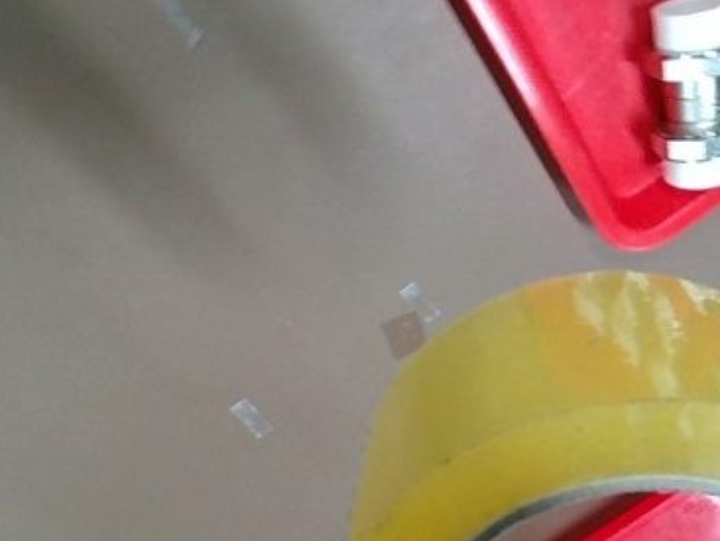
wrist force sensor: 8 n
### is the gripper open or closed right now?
i can't tell, since no gripper fingers are clearly visible in the photo.

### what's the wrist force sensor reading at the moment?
the wrist force sensor is reading 8 n.

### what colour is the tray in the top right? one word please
red

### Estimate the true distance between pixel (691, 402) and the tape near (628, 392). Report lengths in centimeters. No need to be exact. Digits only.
1

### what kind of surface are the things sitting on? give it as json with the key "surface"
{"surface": "plain greyish-brown flat surface"}

